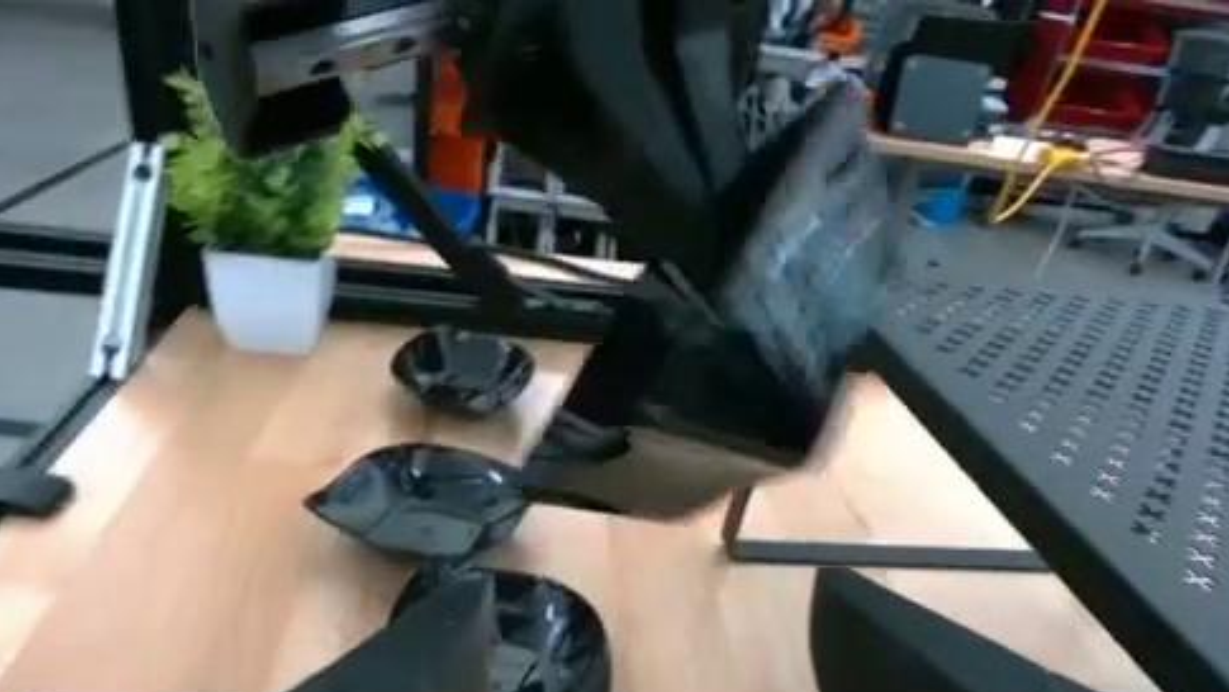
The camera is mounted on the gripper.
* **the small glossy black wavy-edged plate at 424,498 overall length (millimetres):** 90
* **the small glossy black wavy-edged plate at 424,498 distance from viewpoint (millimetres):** 378
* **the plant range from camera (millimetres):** 459
